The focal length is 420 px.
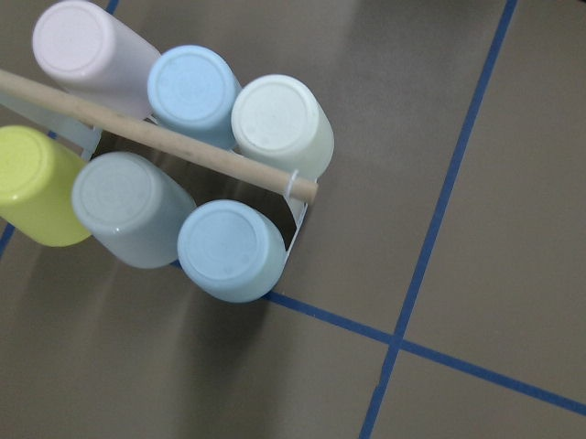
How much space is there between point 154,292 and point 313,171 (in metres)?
0.22

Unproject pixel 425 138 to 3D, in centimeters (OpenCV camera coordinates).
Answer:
(13.2, -8.0, 42.6)

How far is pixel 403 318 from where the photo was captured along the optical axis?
1.328ft

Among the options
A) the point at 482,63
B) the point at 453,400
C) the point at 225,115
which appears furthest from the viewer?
the point at 482,63

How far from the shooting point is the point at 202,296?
41.2cm

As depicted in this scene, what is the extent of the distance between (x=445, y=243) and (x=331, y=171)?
0.432 ft

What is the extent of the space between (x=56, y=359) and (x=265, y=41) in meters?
0.38

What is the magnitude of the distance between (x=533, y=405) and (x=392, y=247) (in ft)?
0.64

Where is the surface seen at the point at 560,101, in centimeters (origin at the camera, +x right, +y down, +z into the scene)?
(26.9, -11.8, 42.6)

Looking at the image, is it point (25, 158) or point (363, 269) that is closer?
point (25, 158)

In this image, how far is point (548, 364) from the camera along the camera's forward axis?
396 mm

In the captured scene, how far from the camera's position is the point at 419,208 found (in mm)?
417

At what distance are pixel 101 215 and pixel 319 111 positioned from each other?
0.495 feet

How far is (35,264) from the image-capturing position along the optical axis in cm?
42.0

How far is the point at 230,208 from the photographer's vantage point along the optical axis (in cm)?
26.4

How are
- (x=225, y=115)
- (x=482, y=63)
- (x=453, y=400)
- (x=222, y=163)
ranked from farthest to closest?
1. (x=482, y=63)
2. (x=453, y=400)
3. (x=225, y=115)
4. (x=222, y=163)

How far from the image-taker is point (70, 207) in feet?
1.02

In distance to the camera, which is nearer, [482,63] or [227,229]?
[227,229]

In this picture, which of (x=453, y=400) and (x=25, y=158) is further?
(x=453, y=400)

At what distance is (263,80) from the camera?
26.7 cm

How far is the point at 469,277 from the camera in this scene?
0.41 metres

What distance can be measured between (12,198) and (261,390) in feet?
0.87

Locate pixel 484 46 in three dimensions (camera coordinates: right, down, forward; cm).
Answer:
(19.7, -17.8, 43.6)
